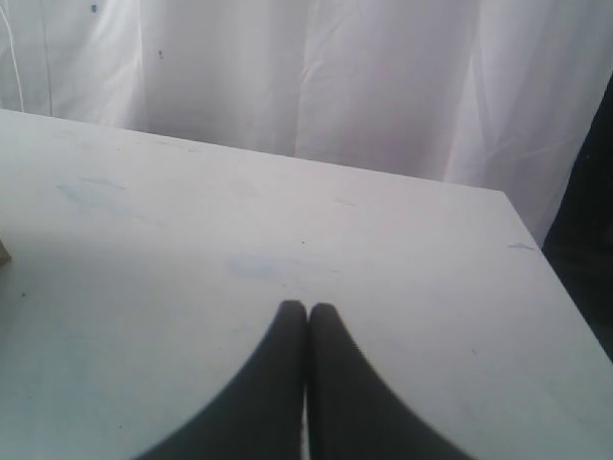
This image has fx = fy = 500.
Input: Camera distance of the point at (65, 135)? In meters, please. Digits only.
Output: 0.692
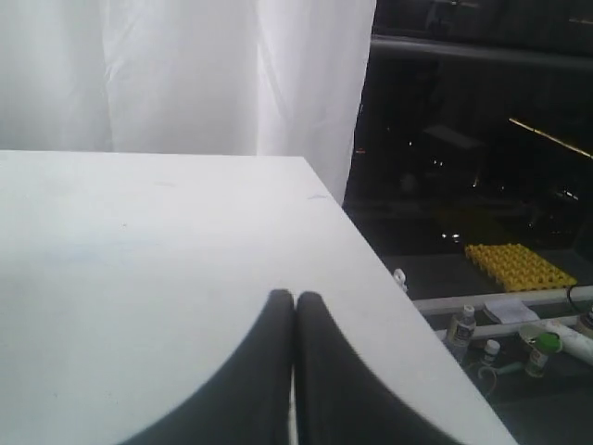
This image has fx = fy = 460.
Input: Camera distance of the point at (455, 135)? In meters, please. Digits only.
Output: 2.764
